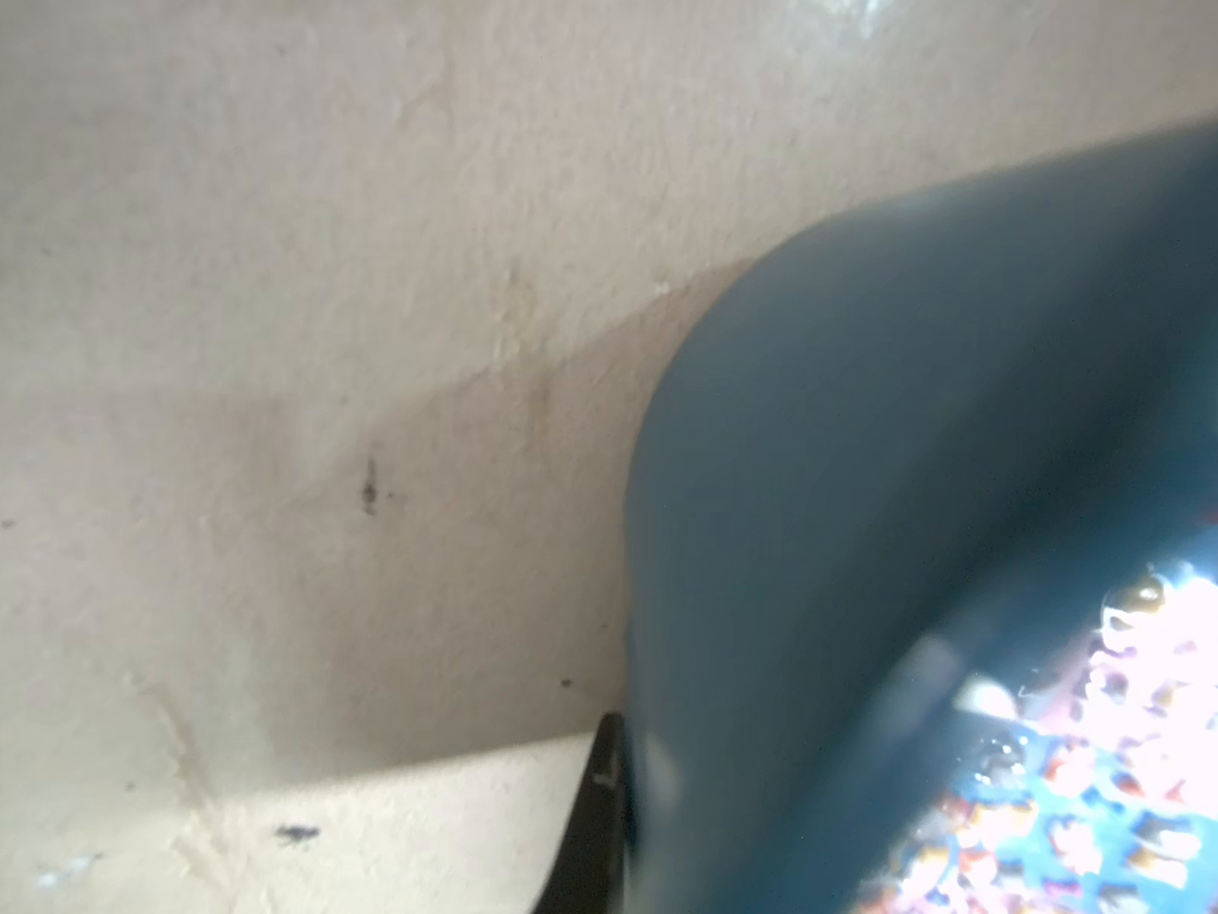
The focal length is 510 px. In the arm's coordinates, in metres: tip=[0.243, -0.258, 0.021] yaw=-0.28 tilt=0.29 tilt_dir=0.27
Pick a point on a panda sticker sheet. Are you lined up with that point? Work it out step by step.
Panda sticker sheet: pixel (1205, 756)
Going straight down, the gripper lands at: (626, 698)
Gap right in the image ≈ 0.125 m
Gap up in the image ≈ -0.020 m
Image right, in the arm's axes = (cos(yaw), sin(yaw)) = (cos(-0.28), sin(-0.28)) = (0.961, -0.276)
Image up, in the arm's axes = (-sin(yaw), cos(yaw)) = (0.276, 0.961)
Move = gap right * image right + gap up * image up = 0.125 * (0.961, -0.276) + (-0.020) * (0.276, 0.961) = (0.115, -0.054) m
Goal = tip + move = (0.243, -0.258) + (0.115, -0.054) = (0.358, -0.312) m
Distance to move = sqrt(0.115^2 + (-0.054)^2) = 0.127 m
Lined up (within 0.02 m)? 0.127 >= 0.02, so no
